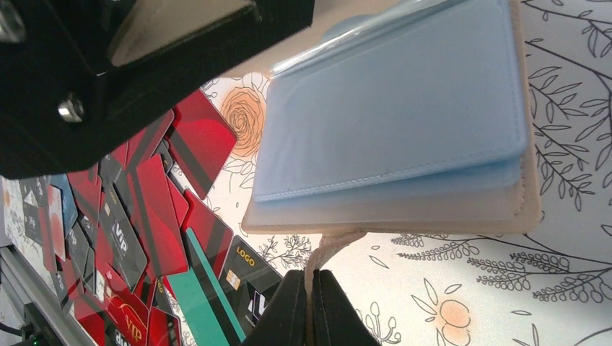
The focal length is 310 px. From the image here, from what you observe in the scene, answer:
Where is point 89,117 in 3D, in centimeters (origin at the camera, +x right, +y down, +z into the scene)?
(-5.1, -1.4, 7.2)

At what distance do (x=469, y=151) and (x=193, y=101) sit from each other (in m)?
0.172

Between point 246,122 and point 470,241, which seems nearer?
point 470,241

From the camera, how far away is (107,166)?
0.275 metres

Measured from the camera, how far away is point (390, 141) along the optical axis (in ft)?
0.279

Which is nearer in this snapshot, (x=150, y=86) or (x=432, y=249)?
(x=150, y=86)

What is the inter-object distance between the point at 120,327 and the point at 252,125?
0.828 ft

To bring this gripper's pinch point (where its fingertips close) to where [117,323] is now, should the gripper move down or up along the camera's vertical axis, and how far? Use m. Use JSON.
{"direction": "down", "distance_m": 0.105}

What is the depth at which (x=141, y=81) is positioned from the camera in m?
0.075

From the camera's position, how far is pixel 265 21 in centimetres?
7.6

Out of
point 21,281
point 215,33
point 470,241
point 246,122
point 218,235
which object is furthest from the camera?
point 21,281

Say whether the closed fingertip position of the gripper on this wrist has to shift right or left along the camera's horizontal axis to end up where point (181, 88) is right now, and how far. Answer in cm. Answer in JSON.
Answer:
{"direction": "left", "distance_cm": 3.4}

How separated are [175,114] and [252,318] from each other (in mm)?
140

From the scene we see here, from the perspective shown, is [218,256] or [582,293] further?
[218,256]

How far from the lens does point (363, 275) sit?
0.135 meters

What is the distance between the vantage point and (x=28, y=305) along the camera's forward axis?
478 mm

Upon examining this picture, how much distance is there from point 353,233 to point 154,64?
7.0cm

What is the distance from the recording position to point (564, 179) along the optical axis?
0.092 m

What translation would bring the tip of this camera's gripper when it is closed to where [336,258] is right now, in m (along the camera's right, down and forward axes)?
(0.012, 0.004, 0.047)

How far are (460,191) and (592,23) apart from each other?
0.064m

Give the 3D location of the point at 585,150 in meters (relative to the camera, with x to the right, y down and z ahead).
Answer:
(0.081, -0.007, 0.089)

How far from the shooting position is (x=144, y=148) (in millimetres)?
233

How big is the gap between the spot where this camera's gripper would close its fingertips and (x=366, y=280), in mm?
47

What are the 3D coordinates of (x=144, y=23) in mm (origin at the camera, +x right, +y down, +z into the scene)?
(-37, -35, 70)

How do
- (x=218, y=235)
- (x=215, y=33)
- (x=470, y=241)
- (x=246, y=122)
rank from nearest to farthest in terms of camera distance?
1. (x=215, y=33)
2. (x=470, y=241)
3. (x=246, y=122)
4. (x=218, y=235)

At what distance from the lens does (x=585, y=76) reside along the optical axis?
88 millimetres

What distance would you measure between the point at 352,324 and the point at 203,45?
2.79 inches
